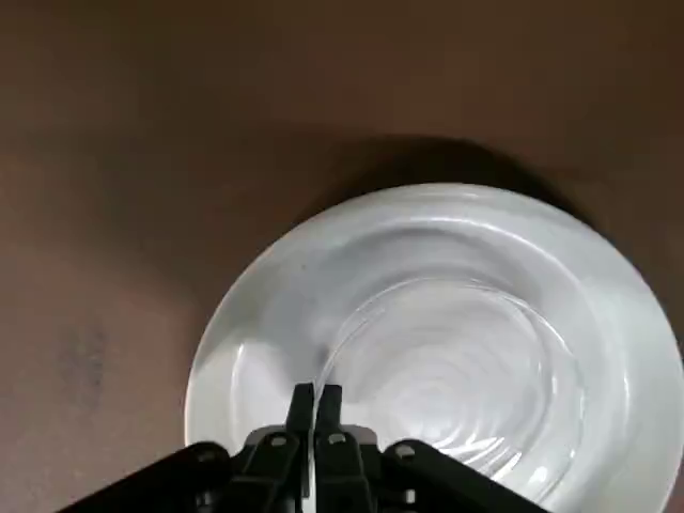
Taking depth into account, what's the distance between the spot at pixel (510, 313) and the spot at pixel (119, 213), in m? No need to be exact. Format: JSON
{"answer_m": 0.16}

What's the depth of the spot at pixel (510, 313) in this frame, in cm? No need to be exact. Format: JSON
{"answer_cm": 16}

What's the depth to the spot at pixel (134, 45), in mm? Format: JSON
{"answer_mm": 150}

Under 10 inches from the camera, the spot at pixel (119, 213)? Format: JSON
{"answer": true}

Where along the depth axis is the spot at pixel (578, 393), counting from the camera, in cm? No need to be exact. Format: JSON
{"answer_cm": 17}

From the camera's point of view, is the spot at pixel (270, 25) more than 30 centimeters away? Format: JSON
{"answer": false}

